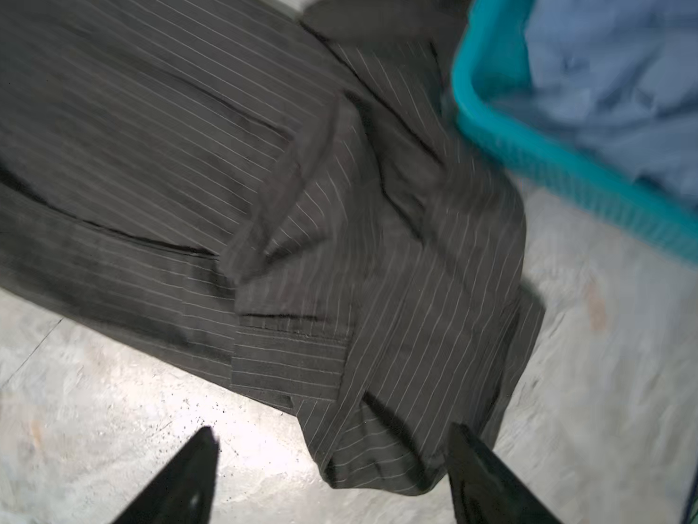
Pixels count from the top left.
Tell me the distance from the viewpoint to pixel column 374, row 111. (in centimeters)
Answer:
approx. 30.2 cm
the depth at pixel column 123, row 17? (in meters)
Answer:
approx. 0.315 m
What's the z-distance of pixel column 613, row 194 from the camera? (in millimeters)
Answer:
approx. 244 mm
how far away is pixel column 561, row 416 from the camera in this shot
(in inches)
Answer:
approx. 13.2 in
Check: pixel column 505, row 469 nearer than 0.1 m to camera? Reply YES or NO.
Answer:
YES
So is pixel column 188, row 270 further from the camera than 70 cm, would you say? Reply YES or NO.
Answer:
NO
